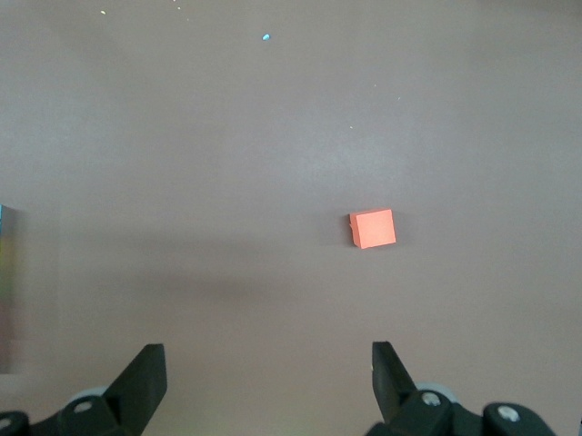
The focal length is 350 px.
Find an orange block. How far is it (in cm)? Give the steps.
Position in the image: (373, 226)
Opposite edges: (353, 231), (392, 224)
Span in pixels = sqrt((392 - 353)^2 + (231 - 224)^2) = 40 px
Physical span ≈ 6.8 cm
Distance from the camera = focal length * physical span / span in pixels = 350 * 6.8 / 40 = 59.5 cm
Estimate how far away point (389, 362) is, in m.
0.131
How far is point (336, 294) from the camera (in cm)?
67.4
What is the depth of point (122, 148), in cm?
63.8
